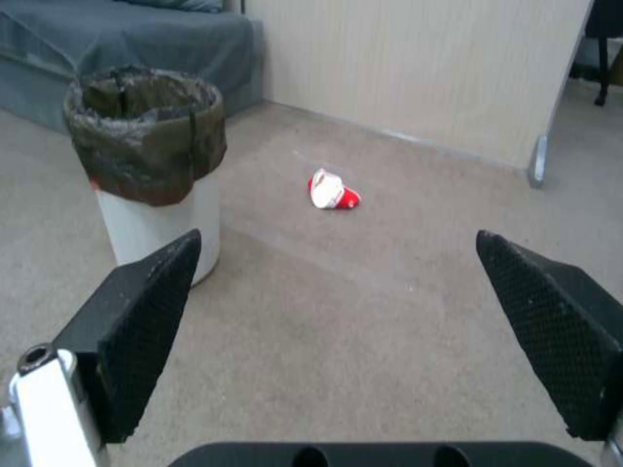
estimated depth of pixel (x=132, y=48): 35.8 inches.
excess range of pixel (x=365, y=105) relative to pixel (x=243, y=157): 13.1 inches.
pixel (x=243, y=157) ↔ pixel (x=301, y=399) distance: 31.2 inches.
extra camera distance pixel (x=542, y=56) compared to pixel (x=301, y=399): 25.4 inches.
distance between pixel (x=533, y=171) and pixel (x=132, y=48): 54.7 inches.
distance from camera to pixel (x=415, y=175): 45.2 inches.
